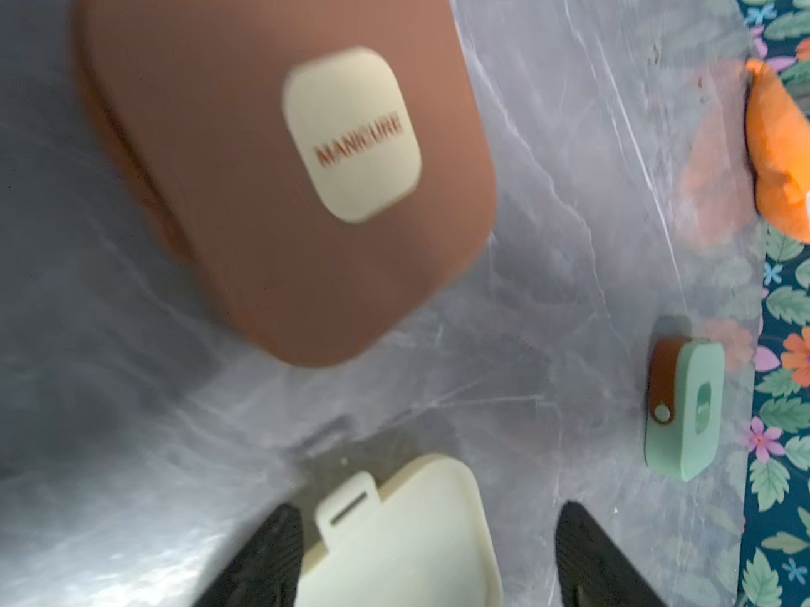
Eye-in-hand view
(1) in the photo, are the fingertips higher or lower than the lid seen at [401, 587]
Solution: higher
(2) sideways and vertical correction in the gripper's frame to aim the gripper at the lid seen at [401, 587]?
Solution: left 0.6 in; down 3.4 in
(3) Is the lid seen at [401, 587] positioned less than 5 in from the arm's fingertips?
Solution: yes
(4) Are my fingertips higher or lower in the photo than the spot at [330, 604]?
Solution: higher
